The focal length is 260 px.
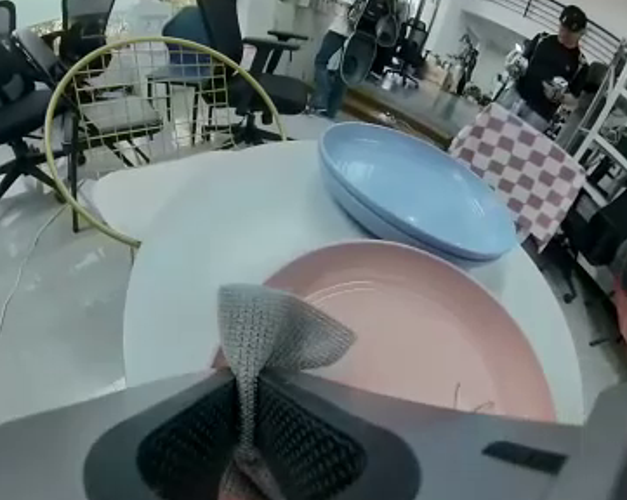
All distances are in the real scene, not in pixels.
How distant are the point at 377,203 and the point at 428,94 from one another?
15.718 ft

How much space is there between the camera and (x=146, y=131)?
79.7cm

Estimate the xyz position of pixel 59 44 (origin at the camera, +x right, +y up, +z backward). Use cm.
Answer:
(-180.2, 161.1, -104.4)

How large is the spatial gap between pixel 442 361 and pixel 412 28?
5.468 m

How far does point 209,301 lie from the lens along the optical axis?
16.9 centimetres

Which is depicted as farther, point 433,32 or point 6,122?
point 433,32

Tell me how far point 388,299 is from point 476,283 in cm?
7.4

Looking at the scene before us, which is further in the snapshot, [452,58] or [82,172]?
[452,58]

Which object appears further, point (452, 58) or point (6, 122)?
point (452, 58)

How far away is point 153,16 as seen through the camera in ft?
4.468

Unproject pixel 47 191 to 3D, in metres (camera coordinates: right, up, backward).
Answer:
(-1.304, 0.292, -0.863)

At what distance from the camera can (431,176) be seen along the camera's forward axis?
375 mm

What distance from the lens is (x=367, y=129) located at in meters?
0.359

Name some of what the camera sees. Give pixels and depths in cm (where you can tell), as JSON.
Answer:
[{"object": "pink plate", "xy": [438, 328], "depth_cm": 21.2}, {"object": "cloth", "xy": [270, 332]}]

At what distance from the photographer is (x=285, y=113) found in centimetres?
121.3

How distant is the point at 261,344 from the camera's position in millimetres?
88

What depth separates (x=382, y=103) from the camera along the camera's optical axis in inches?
107.51

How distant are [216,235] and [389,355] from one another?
0.541 feet
